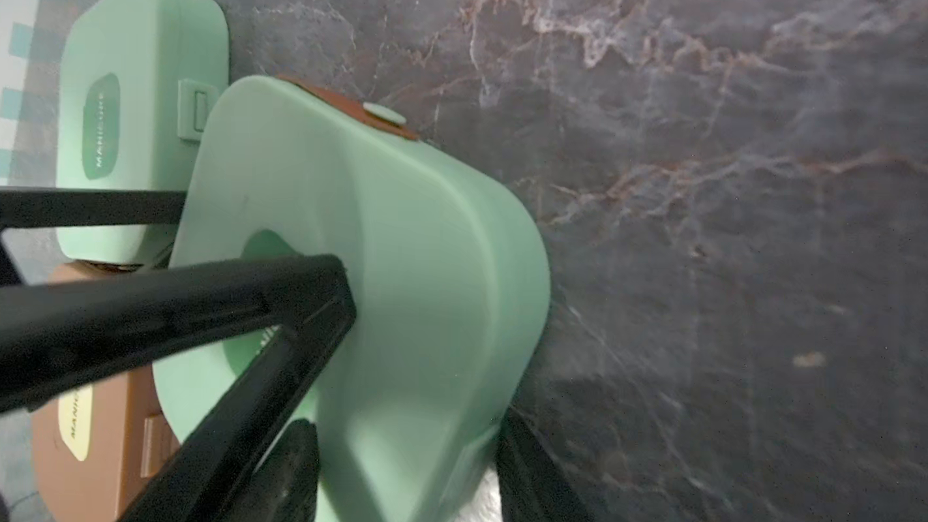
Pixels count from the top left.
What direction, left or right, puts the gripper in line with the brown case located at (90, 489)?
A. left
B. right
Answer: A
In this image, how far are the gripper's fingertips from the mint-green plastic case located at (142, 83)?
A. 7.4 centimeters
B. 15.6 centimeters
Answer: B
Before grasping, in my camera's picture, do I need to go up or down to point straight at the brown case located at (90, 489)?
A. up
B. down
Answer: B
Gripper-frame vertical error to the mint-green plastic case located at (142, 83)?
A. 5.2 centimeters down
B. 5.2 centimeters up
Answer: B
